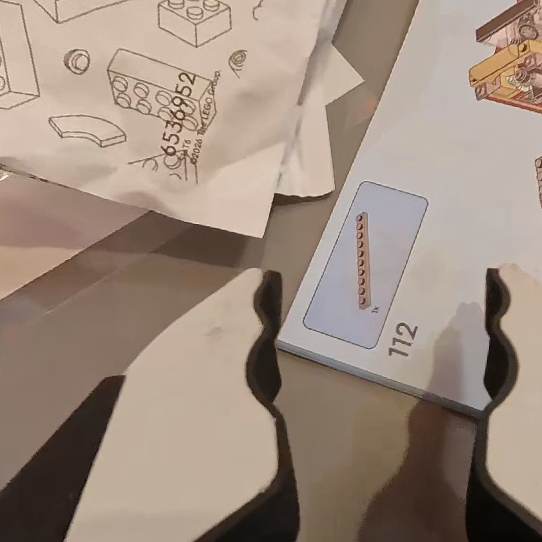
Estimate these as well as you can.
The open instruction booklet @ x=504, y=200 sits 16.0 cm from the camera.
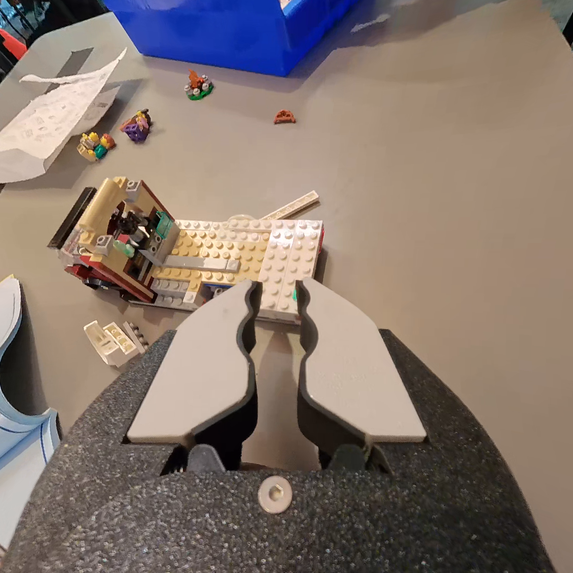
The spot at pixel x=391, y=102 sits 25.4 cm from the camera.
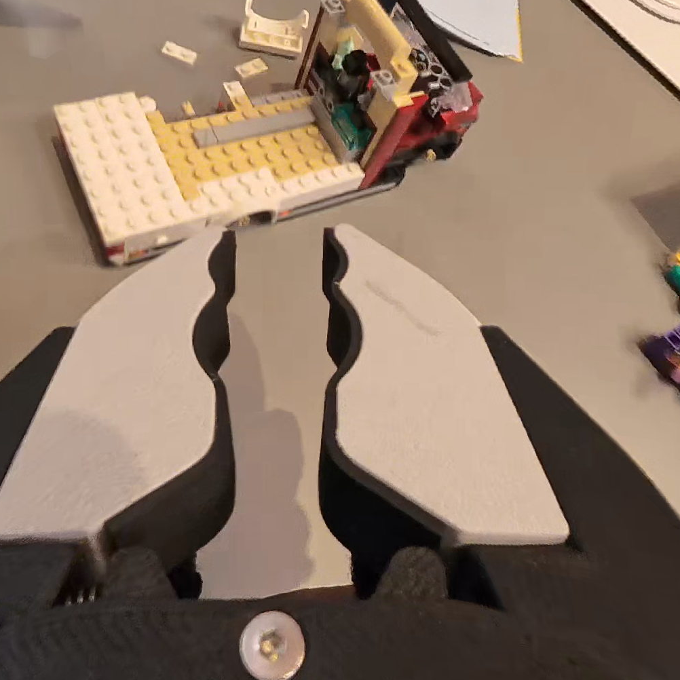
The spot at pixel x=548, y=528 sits 7.0 cm from the camera.
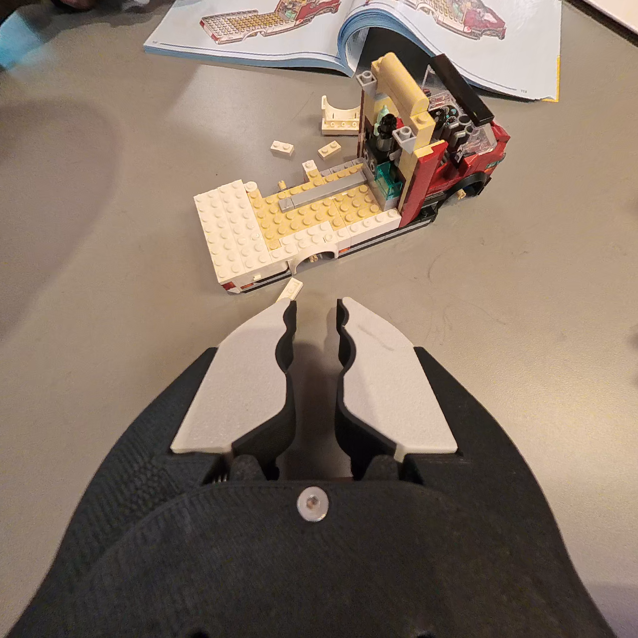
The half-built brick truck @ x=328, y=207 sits 16.5 cm from the camera.
